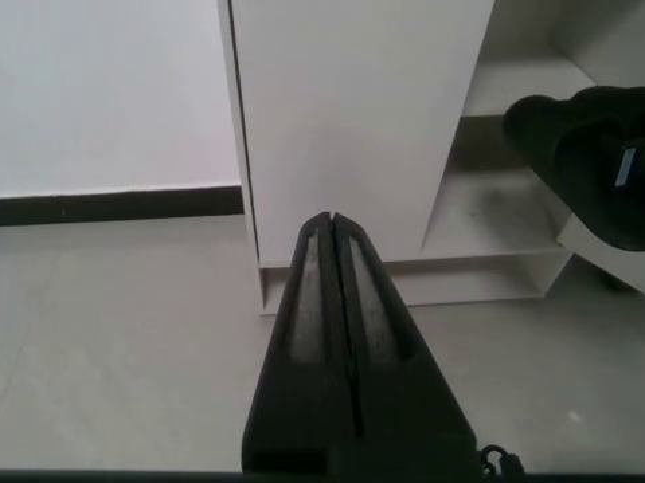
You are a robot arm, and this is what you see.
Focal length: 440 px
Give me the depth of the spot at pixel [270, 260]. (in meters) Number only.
0.558

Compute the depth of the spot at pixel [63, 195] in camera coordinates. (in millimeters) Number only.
699

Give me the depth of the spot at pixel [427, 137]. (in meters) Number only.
0.453

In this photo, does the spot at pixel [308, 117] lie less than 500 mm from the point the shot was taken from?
yes

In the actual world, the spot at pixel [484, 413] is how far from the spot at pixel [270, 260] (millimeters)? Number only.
353

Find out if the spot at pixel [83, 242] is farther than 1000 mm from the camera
no

